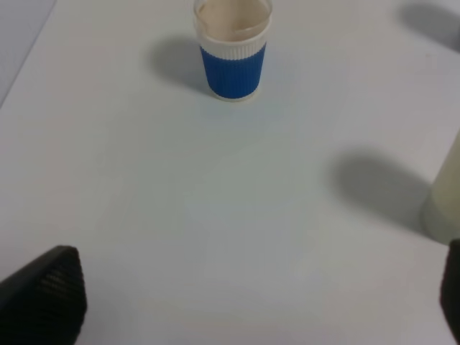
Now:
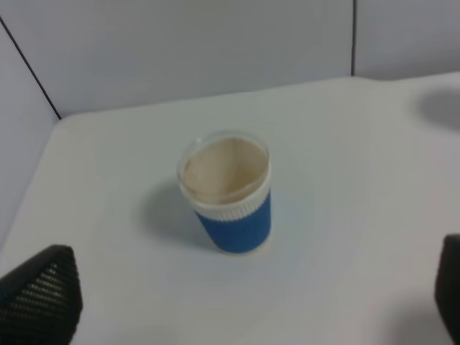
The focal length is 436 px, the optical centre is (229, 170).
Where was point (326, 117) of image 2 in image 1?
[321, 8]
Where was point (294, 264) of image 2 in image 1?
[272, 113]
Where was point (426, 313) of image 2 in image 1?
[365, 155]
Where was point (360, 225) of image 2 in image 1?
[330, 92]
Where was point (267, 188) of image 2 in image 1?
[265, 38]
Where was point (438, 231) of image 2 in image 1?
[389, 104]
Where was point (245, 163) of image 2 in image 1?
[250, 17]
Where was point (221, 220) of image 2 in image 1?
[224, 58]
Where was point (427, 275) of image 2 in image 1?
[372, 131]
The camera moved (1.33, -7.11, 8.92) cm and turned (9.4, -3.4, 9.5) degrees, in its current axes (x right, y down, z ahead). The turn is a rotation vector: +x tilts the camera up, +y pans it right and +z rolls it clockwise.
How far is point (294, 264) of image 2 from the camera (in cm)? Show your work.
In image 1: (272, 113)
Lens distortion: small
Without the rotation = (272, 113) rotated by (-9.4, 3.4, -9.5) degrees = (294, 176)
Shift in y = 176 - 264 = -88 px
Pixels from centre = 176 - 170 = 6 px
Depth = (focal length · move down - pixels from centre · move ahead) / shift = (436 · (-7.11) - 6 · 8.92) / (-88) = (-3099.96 - 53.52) / (-88) = -3153.48 / (-88) = 35.8 cm
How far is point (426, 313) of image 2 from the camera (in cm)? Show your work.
In image 1: (365, 155)
Lens distortion: small
Without the rotation = (365, 155) rotated by (-9.4, 3.4, -9.5) degrees = (396, 202)
Shift in y = 202 - 313 = -111 px
Pixels from centre = 202 - 170 = 32 px
Depth = (focal length · move down - pixels from centre · move ahead) / shift = (436 · (-7.11) - 32 · 8.92) / (-111) = (-3099.96 - 285.44) / (-111) = -3385.4 / (-111) = 30.5 cm
